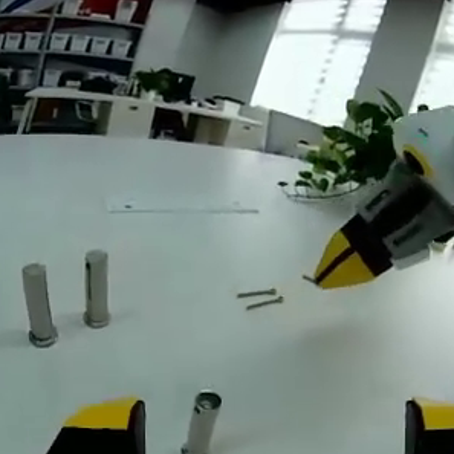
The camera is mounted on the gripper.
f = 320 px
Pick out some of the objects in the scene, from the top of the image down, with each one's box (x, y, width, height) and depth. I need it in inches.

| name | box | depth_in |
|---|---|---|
| white storage box | [43, 69, 20, 18] | 136.5 |
| green potted plant | [135, 69, 33, 30] | 109.4 |
| white desk | [18, 87, 245, 58] | 128.1 |
| green potted plant | [293, 90, 112, 107] | 31.6 |
| metal cylinder | [84, 251, 26, 76] | 9.6 |
| metal cylinder | [23, 263, 35, 84] | 8.0 |

